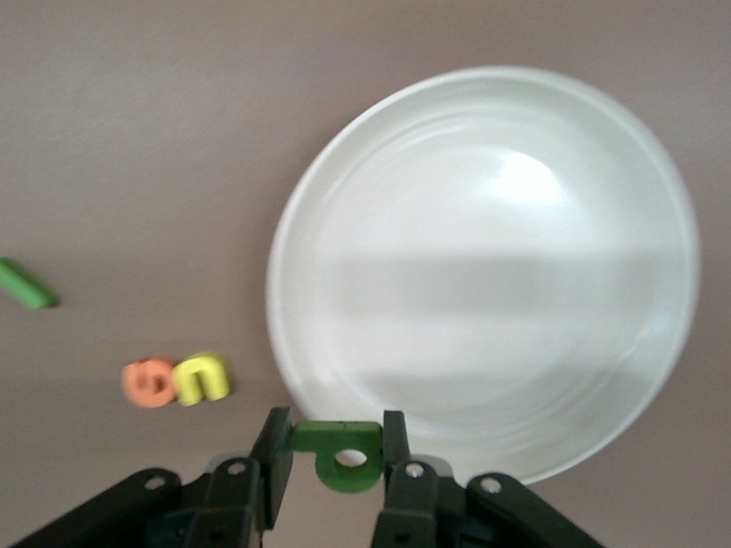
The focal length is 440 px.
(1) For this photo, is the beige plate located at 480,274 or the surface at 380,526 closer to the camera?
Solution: The surface at 380,526
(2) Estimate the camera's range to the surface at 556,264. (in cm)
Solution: Around 22.3 cm
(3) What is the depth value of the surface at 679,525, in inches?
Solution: Around 10.2 in
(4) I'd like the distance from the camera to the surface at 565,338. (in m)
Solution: Around 0.230 m
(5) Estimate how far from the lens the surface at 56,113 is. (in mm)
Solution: Around 204 mm
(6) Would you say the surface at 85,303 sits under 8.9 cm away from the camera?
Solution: No
